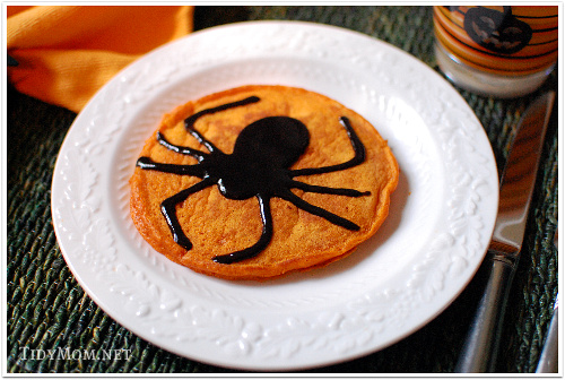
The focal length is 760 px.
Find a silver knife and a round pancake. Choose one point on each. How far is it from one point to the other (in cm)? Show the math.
Silver knife: at (507, 236), depth ≈ 39.3 cm
Round pancake: at (243, 215), depth ≈ 39.5 cm
Offset across the image ≈ 13.8 cm
Depth offset = 39.5 - 39.3 = 0.2 cm
Total distance = √(offset across the image² + depth offset²) = √(13.8² + 0.2²) = 13.8 cm
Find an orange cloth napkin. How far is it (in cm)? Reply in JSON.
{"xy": [84, 44], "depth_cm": 48.2}
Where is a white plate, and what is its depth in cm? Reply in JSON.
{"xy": [296, 300], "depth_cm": 37.3}
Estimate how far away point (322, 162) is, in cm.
41.7
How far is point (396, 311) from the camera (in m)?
0.36
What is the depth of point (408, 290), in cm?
36.7
